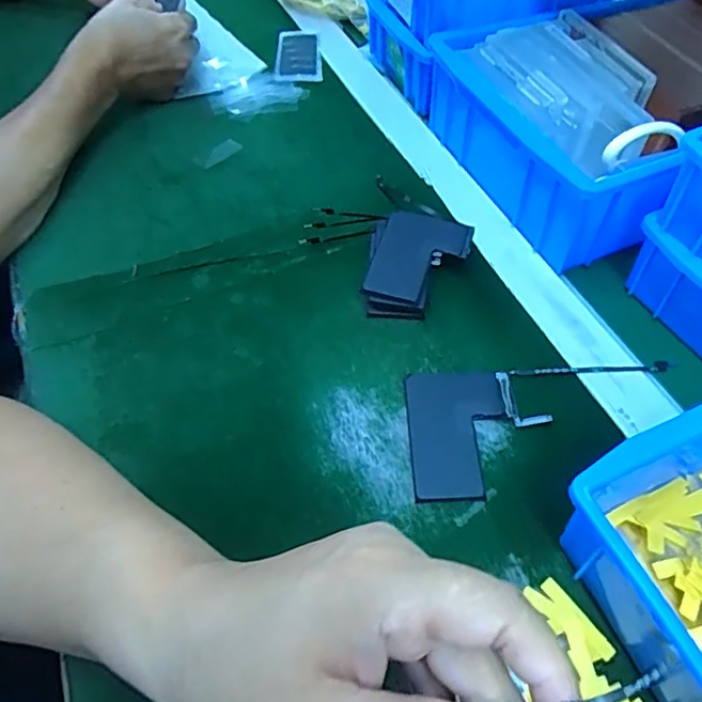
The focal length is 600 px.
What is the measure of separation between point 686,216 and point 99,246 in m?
0.378

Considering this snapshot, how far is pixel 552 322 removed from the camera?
1.258 feet

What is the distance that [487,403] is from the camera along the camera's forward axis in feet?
1.131

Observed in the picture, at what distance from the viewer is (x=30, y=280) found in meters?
0.402

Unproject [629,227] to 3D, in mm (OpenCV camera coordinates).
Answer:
(192, -86, 395)

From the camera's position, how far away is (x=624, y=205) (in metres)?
0.371

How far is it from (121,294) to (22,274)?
0.070 meters

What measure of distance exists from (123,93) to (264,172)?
14.1 cm

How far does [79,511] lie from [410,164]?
1.145 ft

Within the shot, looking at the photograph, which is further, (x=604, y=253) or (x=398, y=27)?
(x=398, y=27)

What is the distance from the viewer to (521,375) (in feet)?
1.168

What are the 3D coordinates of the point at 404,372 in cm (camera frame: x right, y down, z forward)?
(3.3, 1.2, 36.2)

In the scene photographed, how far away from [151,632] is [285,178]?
0.352m

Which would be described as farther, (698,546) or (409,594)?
(698,546)

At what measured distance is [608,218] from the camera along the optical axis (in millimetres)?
374

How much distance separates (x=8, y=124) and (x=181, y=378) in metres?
0.223

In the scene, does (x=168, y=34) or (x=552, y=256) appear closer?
(x=552, y=256)

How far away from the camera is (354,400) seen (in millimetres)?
352

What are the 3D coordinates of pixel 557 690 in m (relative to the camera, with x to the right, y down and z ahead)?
(0.055, 0.090, 0.164)

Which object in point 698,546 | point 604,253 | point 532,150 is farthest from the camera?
point 604,253

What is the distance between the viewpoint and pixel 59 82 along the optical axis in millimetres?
426

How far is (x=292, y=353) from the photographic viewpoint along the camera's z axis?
37.2 centimetres

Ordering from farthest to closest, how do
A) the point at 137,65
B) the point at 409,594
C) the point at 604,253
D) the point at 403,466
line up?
the point at 137,65
the point at 604,253
the point at 403,466
the point at 409,594
